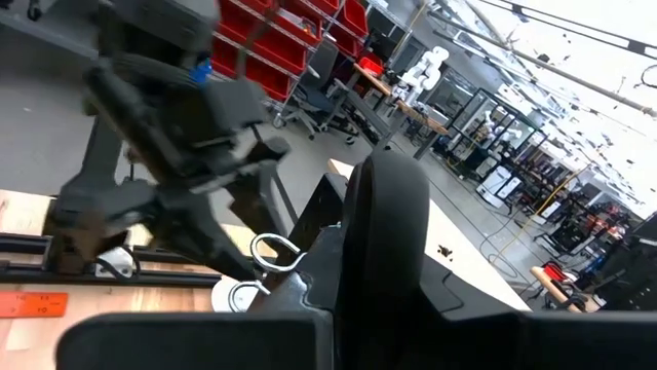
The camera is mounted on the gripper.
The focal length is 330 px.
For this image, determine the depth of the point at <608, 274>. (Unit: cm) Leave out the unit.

206

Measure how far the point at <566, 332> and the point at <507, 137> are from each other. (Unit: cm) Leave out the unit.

580

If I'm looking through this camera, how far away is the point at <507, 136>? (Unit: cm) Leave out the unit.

509

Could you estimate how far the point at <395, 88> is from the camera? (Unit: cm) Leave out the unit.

320

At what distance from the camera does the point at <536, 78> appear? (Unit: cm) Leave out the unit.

480

